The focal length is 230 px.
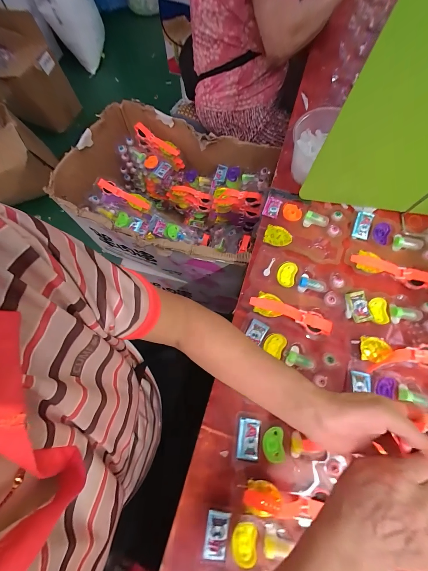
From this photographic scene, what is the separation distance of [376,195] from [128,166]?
706 mm

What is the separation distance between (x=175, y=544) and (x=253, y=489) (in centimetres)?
13.3

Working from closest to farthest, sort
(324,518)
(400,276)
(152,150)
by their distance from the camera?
(324,518) → (400,276) → (152,150)

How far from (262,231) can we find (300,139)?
0.213 meters

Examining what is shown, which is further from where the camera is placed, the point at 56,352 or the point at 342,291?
the point at 342,291

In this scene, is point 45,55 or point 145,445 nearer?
point 145,445

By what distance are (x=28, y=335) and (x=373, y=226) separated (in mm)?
556

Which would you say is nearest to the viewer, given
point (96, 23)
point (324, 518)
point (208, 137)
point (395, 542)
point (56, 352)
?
point (56, 352)

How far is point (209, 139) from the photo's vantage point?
0.657m

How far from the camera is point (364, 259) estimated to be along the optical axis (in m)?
0.436

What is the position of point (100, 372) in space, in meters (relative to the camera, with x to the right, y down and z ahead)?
(-0.109, 0.084, 0.224)

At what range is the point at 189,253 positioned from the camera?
527mm

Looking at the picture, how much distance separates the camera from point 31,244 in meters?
0.166

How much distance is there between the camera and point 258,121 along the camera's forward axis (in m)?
0.781

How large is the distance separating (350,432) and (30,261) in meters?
0.318

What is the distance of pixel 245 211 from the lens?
697 millimetres

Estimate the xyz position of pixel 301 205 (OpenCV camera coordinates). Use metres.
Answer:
(0.181, -0.165, 0.480)

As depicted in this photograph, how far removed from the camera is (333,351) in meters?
0.387

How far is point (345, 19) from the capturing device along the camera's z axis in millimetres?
636

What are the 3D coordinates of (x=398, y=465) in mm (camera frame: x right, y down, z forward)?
(179, 174, 226)

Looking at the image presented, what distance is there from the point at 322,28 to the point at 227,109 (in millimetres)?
302

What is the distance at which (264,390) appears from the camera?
10.63 inches
